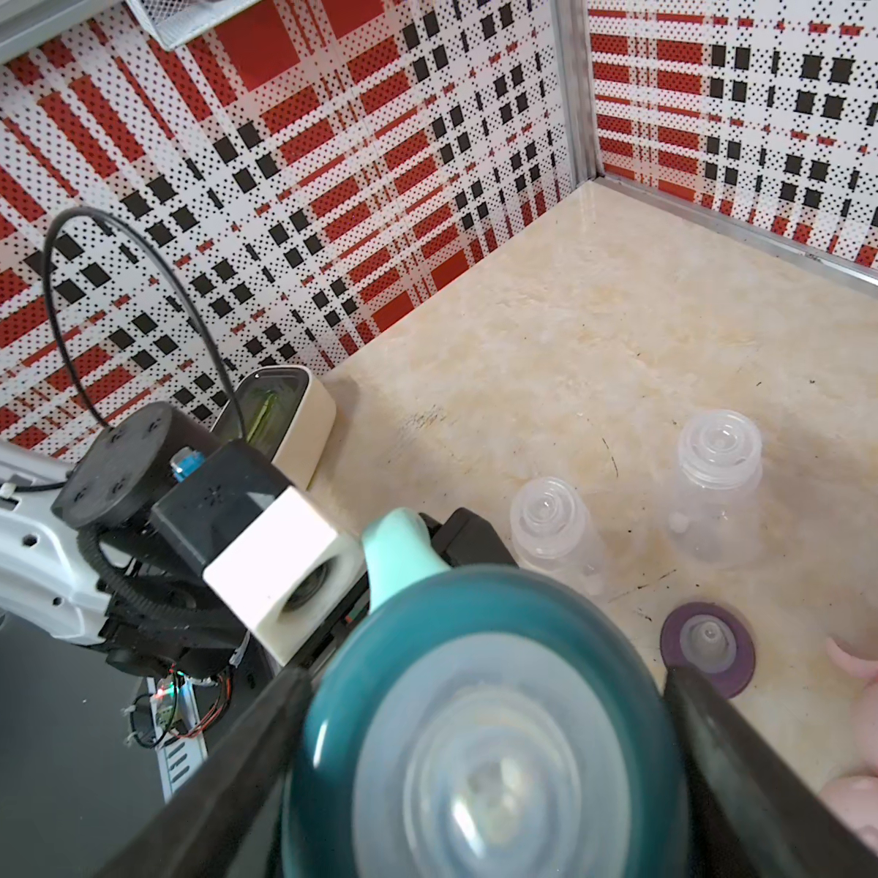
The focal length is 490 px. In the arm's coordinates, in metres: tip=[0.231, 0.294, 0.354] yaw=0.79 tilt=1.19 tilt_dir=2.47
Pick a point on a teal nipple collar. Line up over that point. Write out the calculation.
Teal nipple collar: at (354, 683)
Where the gripper would land: (485, 712)
Offset right in the picture: about -0.015 m
Offset up in the picture: about -0.002 m
Picture right, in the arm's axes = (cos(yaw), sin(yaw)) = (cos(0.79), sin(0.79)) = (0.704, 0.710)
Picture up, in the arm's axes = (-sin(yaw), cos(yaw)) = (-0.710, 0.704)
Move = offset right * picture right + offset up * picture up = -0.015 * (0.704, 0.710) + (-0.002) * (-0.710, 0.704) = (-0.009, -0.012) m
New position = tip + move = (0.231, 0.294) + (-0.009, -0.012) = (0.222, 0.282) m
Distance to move = sqrt((-0.009)^2 + (-0.012)^2) = 0.015 m
Already lined up (within 0.02 m)? 0.015 < 0.02, so yes
